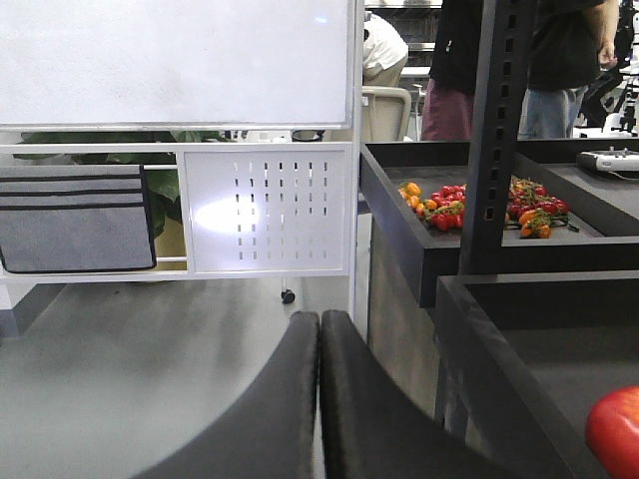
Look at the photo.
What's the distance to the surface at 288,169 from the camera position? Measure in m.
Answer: 1.29 m.
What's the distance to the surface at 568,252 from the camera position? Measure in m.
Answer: 0.73 m.
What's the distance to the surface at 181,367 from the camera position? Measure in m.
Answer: 1.64 m.
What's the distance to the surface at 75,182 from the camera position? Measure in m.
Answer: 1.26 m.
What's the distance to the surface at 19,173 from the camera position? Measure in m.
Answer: 1.25 m.
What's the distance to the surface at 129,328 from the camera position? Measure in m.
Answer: 1.86 m.
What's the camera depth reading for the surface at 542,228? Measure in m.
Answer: 0.92 m.
